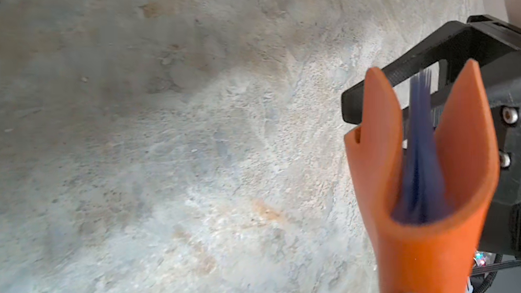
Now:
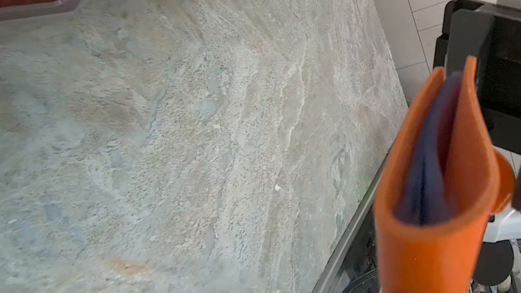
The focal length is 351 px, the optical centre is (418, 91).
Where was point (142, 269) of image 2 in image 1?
[277, 216]
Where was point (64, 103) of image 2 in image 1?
[238, 51]
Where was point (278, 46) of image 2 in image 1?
[399, 26]
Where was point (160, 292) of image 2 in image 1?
[288, 242]
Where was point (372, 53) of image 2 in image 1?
hidden
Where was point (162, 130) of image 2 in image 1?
[305, 90]
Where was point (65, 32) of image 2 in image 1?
out of view
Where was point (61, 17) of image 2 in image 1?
out of view
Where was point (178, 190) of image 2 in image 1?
[310, 149]
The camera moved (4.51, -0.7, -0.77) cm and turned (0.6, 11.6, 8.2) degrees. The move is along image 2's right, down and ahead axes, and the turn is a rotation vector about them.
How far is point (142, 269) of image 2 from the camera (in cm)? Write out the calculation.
Match in image 1: (277, 216)
Lens distortion: small, but non-square pixels can throw off triangulation
Depth by eye ≈ 21.2 cm
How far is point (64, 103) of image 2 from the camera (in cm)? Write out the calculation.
Match in image 1: (238, 51)
Lens distortion: small
With the camera's turn undone = (238, 51) rotated by (-0.6, -11.6, -8.2) degrees = (132, 85)
Disparity in x = 132 - 64 = 68 px
Pixels from centre = 132 - 418 = -286 px
Depth = (focal length × move right - pixels from centre × move ahead) / disparity = (351 × 4.51 - (-286) × (-0.77)) / 68 = (1583.01 - 220.22) / 68 = 1362.79 / 68 = 20.0 cm
